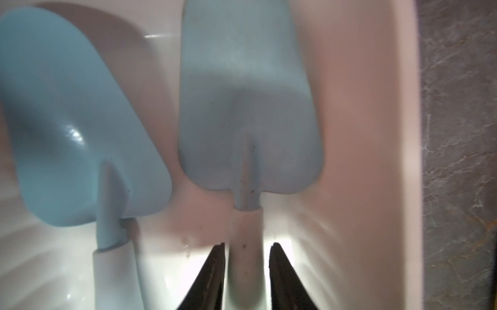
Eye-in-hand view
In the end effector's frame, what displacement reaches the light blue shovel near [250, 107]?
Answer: 2 mm right, 66 mm up and 33 mm forward
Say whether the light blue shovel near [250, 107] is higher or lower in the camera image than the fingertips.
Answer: Higher
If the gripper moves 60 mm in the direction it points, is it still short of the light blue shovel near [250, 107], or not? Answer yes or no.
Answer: No
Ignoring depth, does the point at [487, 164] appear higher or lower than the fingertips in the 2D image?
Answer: Higher
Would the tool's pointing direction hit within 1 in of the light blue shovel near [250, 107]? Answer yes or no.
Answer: No
